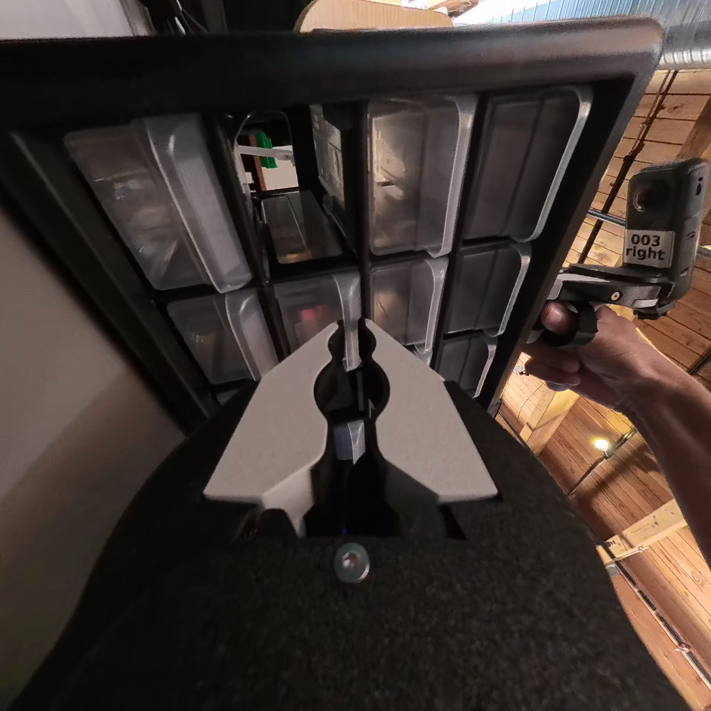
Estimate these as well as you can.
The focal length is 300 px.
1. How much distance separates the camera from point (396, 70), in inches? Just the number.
3.4
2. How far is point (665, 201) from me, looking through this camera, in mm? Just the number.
229
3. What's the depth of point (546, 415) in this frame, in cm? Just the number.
335.0
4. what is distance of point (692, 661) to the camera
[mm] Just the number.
2300
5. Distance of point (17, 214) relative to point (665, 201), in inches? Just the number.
14.8
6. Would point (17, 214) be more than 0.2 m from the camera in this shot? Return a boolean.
false
